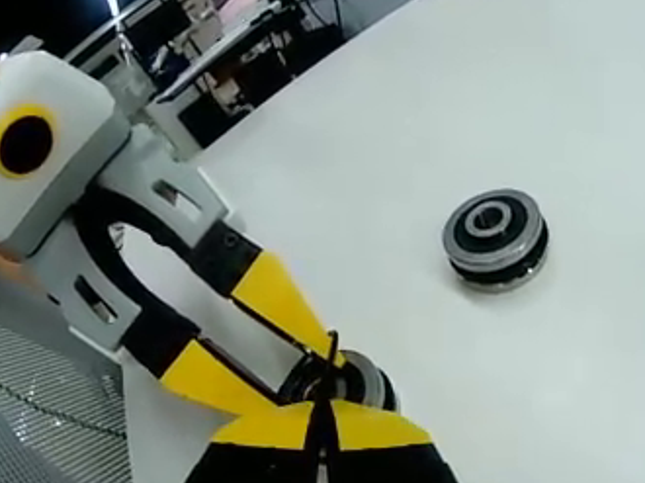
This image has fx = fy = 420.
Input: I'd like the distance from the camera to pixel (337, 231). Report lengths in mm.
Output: Pixel (337, 231) sits about 246 mm away.
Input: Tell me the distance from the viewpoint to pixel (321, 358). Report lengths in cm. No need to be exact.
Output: It's about 14 cm away.
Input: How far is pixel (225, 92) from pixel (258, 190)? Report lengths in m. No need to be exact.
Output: Close to 3.22 m.
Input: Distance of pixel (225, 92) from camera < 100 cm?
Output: No.
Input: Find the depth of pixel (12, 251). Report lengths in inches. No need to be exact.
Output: Maybe 5 in.
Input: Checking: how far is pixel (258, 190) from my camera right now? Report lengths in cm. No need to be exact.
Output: Looks like 36 cm.
